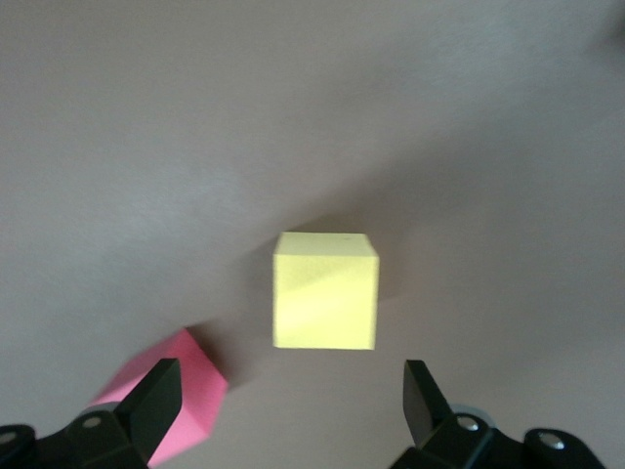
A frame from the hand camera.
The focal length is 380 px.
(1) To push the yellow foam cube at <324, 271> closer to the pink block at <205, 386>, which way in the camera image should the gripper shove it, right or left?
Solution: left
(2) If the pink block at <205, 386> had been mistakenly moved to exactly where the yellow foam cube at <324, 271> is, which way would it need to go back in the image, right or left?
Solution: left
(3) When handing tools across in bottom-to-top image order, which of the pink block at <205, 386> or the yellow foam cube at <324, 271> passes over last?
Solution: the yellow foam cube
